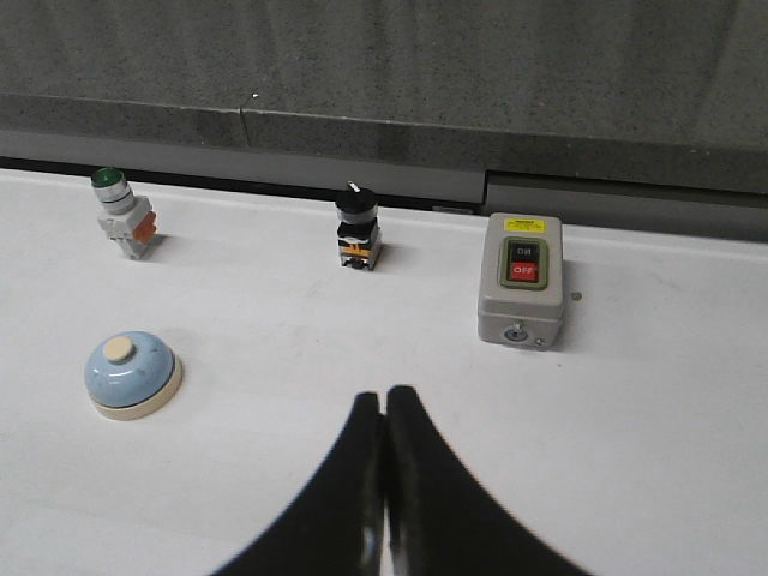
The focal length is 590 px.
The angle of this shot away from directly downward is 45°.
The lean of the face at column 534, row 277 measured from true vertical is 89°.
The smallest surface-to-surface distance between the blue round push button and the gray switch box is 21.7 centimetres.
